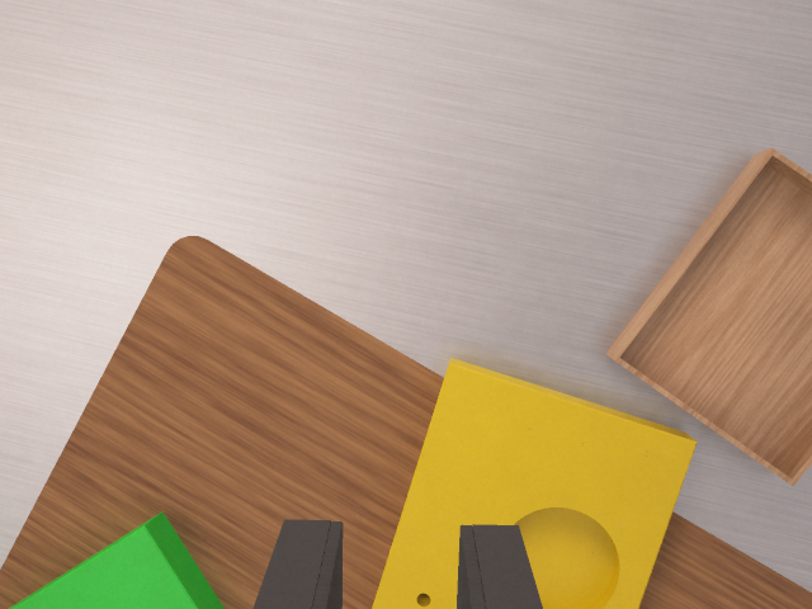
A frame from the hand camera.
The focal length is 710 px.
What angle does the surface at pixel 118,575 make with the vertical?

90°.

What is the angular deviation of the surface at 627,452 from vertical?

90°.

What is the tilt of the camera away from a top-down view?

7°.

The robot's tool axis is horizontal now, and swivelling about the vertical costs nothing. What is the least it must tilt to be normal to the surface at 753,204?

90°.

